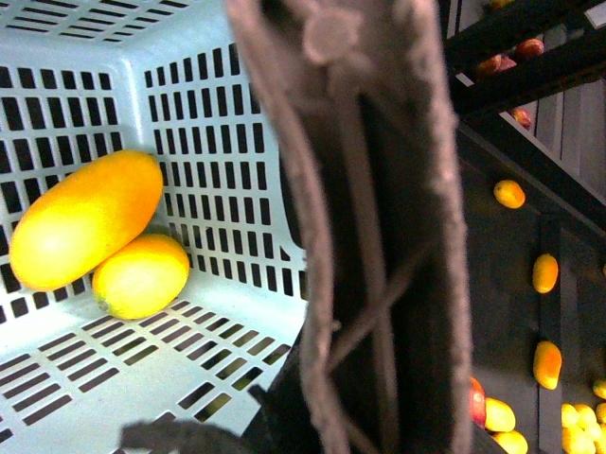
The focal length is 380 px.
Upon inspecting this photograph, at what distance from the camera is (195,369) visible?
24.8 cm

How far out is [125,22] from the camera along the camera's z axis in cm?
23.8

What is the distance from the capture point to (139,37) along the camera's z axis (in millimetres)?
263

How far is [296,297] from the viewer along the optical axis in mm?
285

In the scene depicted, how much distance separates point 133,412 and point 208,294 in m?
0.119

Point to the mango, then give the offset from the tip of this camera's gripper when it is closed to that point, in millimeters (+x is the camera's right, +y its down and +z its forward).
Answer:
[85,233], offset (-145, -21, 134)

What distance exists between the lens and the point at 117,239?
0.257 metres

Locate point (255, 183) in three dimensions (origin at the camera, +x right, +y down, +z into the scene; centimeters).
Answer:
(-3.4, -3.6, 27.3)

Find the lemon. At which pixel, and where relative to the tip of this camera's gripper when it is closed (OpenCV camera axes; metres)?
[142,275], offset (-0.126, 0.010, 0.174)

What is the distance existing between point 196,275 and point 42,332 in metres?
0.118

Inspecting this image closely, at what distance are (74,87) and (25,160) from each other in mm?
63

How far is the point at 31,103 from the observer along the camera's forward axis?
252mm

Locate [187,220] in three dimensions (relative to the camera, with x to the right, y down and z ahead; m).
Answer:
(-0.096, -0.010, 0.317)

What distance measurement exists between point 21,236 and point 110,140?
0.102 meters

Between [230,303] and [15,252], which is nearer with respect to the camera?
[15,252]

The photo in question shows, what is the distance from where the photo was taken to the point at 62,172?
10.59 inches

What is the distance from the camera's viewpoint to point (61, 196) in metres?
0.233
